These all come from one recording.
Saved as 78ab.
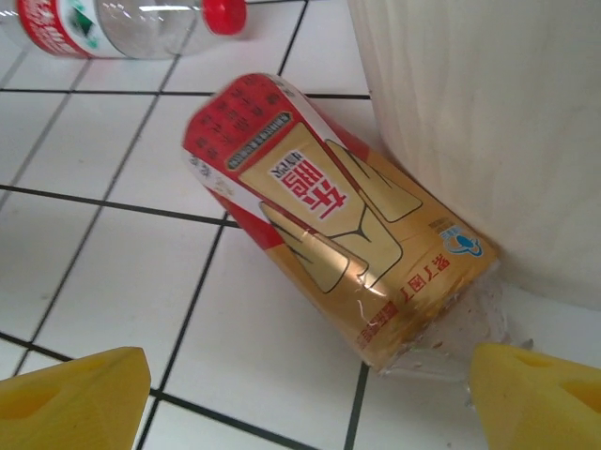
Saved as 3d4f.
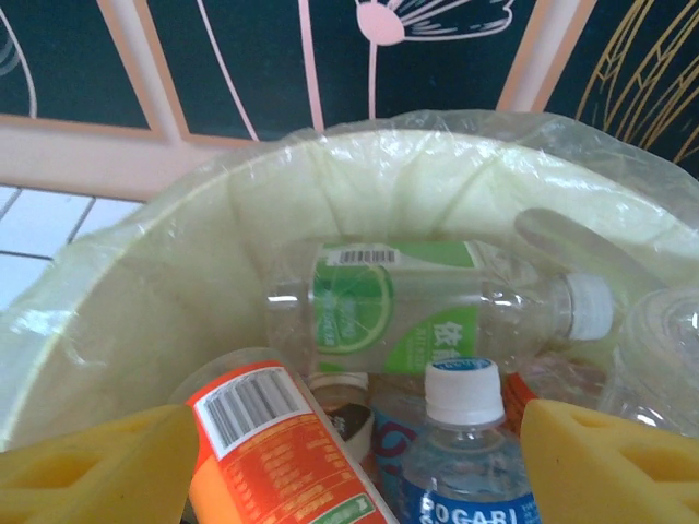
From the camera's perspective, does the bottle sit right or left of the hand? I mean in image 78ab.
left
